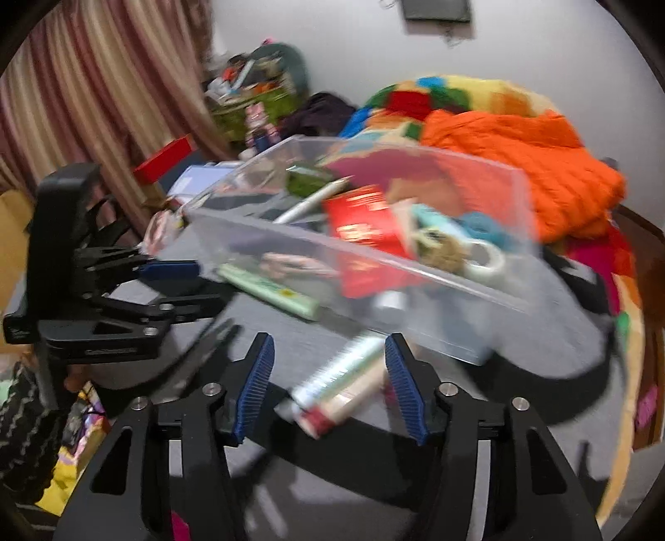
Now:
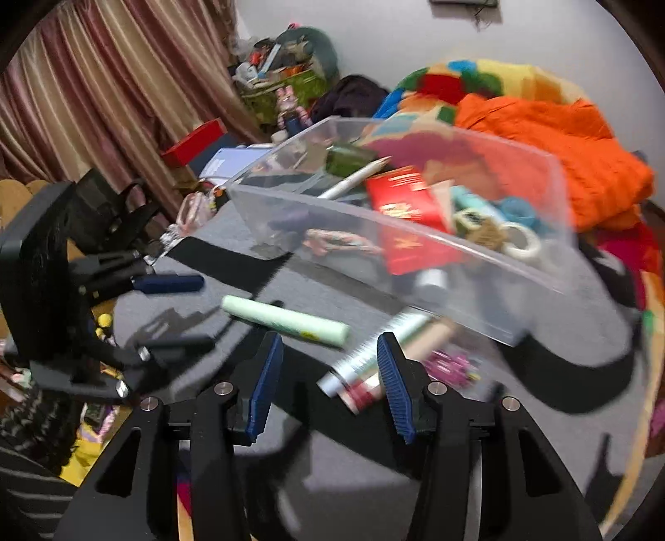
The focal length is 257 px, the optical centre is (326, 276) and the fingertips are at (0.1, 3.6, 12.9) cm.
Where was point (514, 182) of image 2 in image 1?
[479, 197]
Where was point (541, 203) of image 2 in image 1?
[506, 218]
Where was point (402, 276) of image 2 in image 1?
[359, 299]
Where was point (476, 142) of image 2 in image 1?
[440, 158]
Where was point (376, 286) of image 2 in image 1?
[334, 309]
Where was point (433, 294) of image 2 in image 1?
[392, 316]
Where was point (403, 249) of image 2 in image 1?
[360, 272]
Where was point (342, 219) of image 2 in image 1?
[297, 243]
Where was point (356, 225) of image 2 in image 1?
[312, 249]
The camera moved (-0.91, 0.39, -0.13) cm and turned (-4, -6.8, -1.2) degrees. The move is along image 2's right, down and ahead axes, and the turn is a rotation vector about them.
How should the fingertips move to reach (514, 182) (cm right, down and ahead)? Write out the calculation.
Match in image 1: (479, 197)
Lens distortion: too large to triangulate
Depth ~ 18.5 cm
Right of the camera ~ 18.0 cm
Down from the camera ~ -8.9 cm
Offset = (right, down, depth) - fingertips = (18.0, -8.9, 18.5) - (0.1, 3.6, 12.9) = (17.9, -12.5, 5.6) cm
Between the fingers? no
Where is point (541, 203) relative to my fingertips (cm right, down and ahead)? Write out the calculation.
Match in image 1: (506, 218)
Lens distortion: too large to triangulate
Depth ~ 17.3 cm
Right of the camera ~ 20.4 cm
Down from the camera ~ -6.9 cm
Offset = (right, down, depth) - fingertips = (20.4, -6.9, 17.3) - (0.1, 3.6, 12.9) = (20.3, -10.5, 4.4) cm
Between the fingers? no
